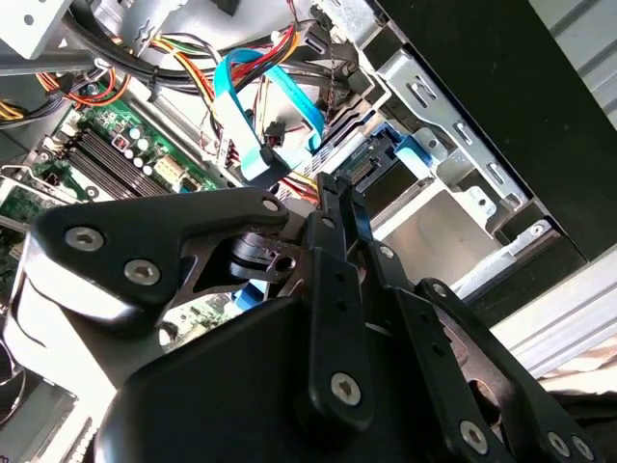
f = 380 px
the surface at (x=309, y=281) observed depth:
3.5 in
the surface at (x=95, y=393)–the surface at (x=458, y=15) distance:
5.6 in
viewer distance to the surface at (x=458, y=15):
4.9 in
